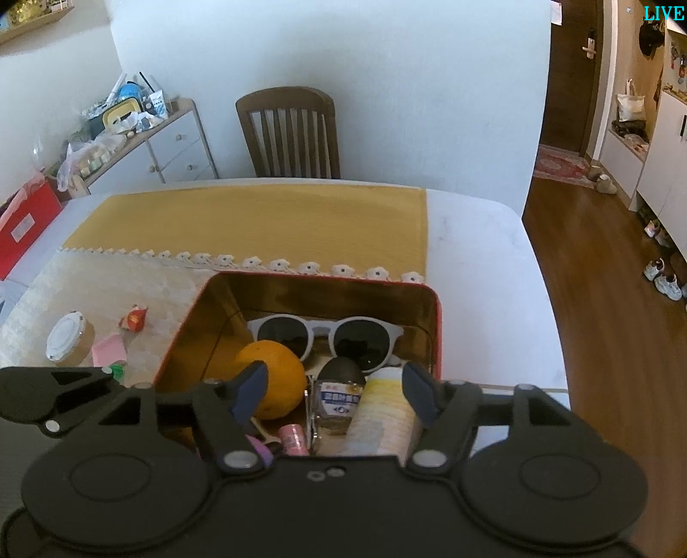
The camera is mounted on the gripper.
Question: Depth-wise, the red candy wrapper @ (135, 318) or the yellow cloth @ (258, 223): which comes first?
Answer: red candy wrapper

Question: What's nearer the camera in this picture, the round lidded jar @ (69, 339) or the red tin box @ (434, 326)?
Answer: red tin box

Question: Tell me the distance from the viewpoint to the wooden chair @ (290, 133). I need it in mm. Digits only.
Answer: 1026

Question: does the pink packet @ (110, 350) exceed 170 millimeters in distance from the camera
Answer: yes

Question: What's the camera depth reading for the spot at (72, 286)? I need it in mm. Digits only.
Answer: 373

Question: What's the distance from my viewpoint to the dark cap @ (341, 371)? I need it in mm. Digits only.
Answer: 217

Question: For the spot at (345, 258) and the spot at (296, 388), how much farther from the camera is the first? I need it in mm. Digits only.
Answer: 135

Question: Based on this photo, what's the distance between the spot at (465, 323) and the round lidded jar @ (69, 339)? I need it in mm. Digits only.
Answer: 425

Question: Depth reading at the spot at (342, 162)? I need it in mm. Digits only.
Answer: 1121

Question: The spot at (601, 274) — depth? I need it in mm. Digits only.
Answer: 1198

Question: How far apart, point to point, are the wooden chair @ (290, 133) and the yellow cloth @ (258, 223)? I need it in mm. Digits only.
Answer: 797

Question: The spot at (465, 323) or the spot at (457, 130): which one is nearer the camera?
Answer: spot at (465, 323)

